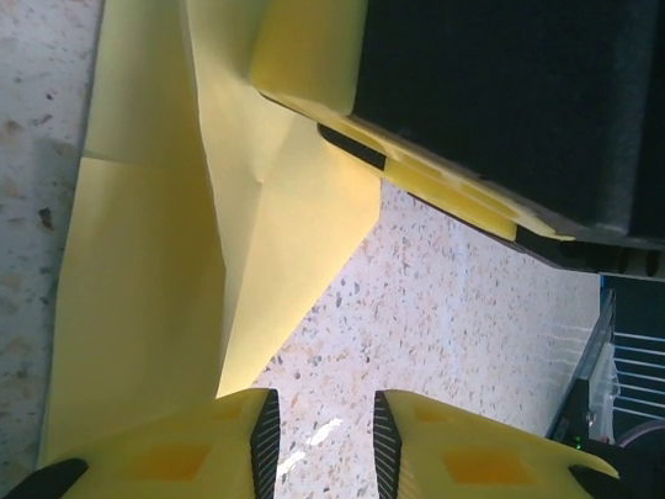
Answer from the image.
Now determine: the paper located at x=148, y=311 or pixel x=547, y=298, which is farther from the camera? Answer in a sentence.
I'd go with pixel x=547, y=298.

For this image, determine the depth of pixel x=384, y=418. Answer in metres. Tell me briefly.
0.083 m from the camera.

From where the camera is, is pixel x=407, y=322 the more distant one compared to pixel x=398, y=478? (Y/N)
Y

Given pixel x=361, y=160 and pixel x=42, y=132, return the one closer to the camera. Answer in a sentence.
I'd say pixel x=42, y=132.

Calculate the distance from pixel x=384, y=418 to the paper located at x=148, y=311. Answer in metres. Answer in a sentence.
The distance is about 0.049 m.

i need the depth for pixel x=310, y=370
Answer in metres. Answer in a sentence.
Pixel x=310, y=370 sits about 0.136 m away.

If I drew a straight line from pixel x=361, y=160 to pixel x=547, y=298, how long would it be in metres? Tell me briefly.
Just about 0.265 m.

